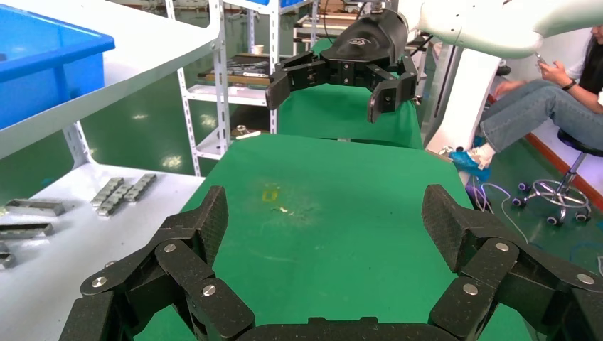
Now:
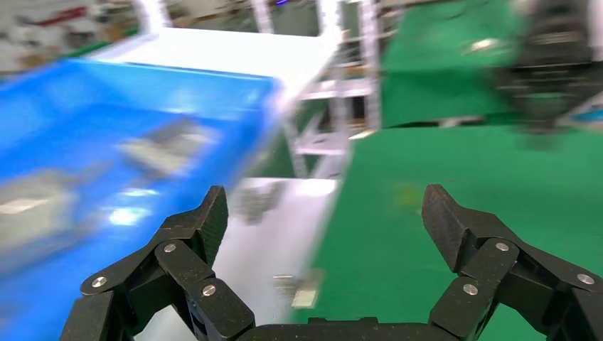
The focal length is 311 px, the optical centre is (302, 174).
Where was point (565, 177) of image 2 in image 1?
[401, 187]
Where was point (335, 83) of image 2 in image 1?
[238, 90]
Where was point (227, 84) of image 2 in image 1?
[52, 36]
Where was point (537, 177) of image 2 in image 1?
[381, 185]
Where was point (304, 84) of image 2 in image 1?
[162, 62]
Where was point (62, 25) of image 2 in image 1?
out of view
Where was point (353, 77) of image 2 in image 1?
[256, 88]
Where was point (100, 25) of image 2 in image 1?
out of view
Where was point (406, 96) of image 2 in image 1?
[302, 113]
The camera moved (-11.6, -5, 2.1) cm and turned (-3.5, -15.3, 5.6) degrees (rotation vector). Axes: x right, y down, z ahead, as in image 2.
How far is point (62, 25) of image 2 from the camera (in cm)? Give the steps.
Match in image 1: out of view, so can't triangulate
Depth ~ 354.1 cm
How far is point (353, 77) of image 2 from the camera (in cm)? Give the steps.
Match in image 1: (256, 88)
Lens distortion: small
Corrected for the turn = (256, 88) rotated by (3.5, 15.3, -5.6) degrees = (330, 69)
Disparity in x = 330 - 353 = -23 px
Pixels from centre = 330 - 302 = 28 px
Depth = (focal length * move right - pixels from centre * move ahead) / disparity = (311 * (-11.6) - 28 * 2.1) / (-23) = (-3607.6 - 58.8) / (-23) = -3666.4 / (-23) = 159.4 cm
